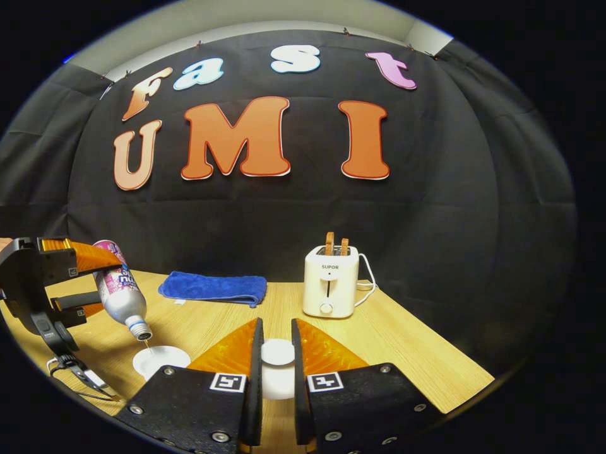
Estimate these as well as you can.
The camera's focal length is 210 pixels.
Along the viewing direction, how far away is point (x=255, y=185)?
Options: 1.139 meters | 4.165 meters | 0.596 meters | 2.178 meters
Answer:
0.596 meters
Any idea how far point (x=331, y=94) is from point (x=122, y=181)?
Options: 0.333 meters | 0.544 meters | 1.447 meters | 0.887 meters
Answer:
0.887 meters
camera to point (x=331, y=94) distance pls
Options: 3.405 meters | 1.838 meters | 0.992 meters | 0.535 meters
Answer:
0.535 meters
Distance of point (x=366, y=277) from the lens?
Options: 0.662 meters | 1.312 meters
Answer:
0.662 meters
